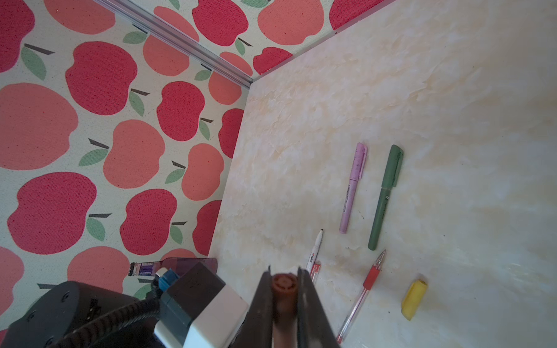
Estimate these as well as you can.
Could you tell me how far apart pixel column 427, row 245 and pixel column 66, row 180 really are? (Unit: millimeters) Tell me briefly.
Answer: Looks like 761 mm.
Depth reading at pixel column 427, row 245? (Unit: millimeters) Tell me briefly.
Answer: 240 mm from the camera.
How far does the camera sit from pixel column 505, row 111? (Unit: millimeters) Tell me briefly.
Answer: Roughly 209 mm from the viewpoint.
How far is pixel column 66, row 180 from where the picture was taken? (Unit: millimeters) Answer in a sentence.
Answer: It's 531 mm away.
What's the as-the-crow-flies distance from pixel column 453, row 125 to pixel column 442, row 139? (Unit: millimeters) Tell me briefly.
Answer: Estimated: 19 mm.
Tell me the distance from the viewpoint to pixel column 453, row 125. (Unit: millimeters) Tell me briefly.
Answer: 243 mm or so.
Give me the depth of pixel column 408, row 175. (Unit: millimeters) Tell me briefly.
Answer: Close to 272 mm.
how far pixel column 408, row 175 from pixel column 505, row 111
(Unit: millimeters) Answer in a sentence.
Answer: It's about 112 mm.
